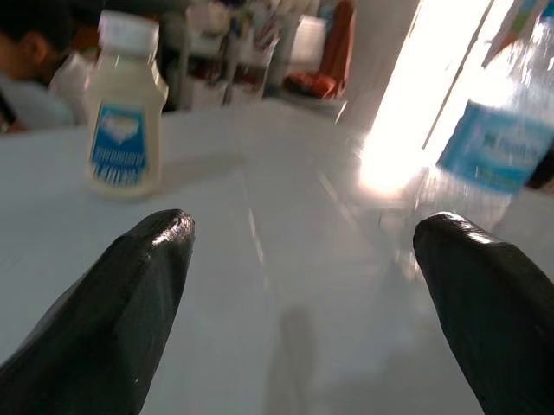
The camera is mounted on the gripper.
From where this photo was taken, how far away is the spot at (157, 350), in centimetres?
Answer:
roughly 8.0 cm
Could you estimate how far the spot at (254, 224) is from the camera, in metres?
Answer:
roughly 0.317 m
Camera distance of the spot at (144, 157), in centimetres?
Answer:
roughly 28.9 cm
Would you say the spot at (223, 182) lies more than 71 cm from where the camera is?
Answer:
no
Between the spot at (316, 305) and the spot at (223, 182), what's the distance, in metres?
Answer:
roughly 0.182 m
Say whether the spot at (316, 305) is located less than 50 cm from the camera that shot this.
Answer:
yes
